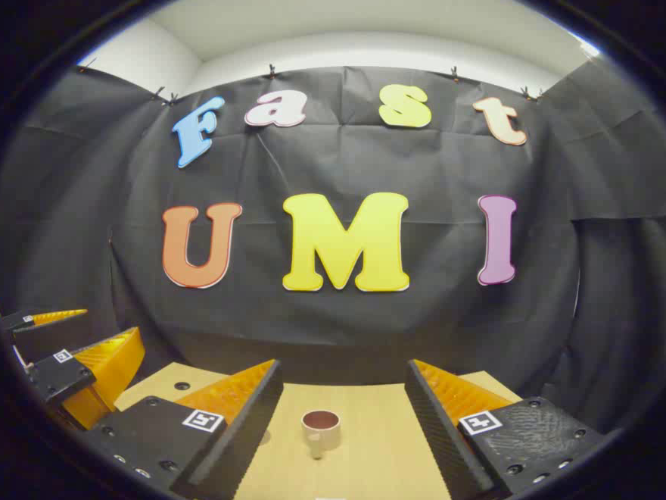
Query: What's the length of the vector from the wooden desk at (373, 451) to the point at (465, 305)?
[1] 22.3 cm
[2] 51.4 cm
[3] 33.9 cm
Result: 2
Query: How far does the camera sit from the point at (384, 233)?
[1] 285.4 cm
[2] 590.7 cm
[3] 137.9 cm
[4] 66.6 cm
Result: 4
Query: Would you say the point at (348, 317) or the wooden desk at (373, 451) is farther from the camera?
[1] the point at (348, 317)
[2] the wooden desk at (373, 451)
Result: 1
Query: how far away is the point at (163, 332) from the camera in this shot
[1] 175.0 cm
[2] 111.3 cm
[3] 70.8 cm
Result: 3
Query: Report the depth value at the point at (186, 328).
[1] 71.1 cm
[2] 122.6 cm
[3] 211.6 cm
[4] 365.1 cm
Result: 1
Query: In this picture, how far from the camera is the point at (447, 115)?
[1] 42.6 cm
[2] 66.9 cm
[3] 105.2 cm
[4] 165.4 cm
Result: 2
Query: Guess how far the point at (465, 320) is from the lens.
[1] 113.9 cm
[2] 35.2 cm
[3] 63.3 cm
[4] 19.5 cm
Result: 3
